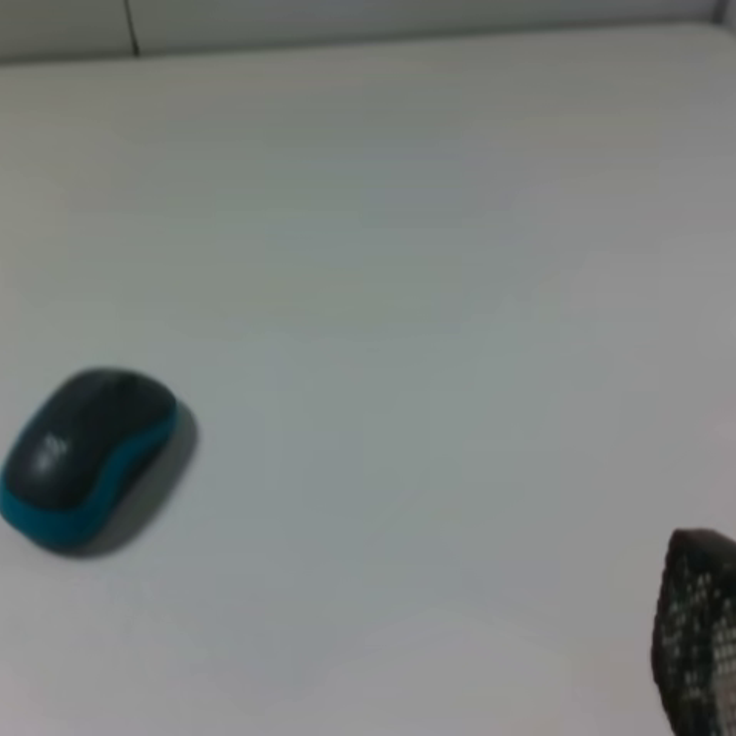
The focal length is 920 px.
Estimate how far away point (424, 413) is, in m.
0.46
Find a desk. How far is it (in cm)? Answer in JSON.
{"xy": [465, 228], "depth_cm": 55.6}
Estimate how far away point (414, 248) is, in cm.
54.7
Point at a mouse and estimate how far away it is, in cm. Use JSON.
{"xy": [88, 456], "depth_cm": 40.2}
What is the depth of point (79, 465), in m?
0.40
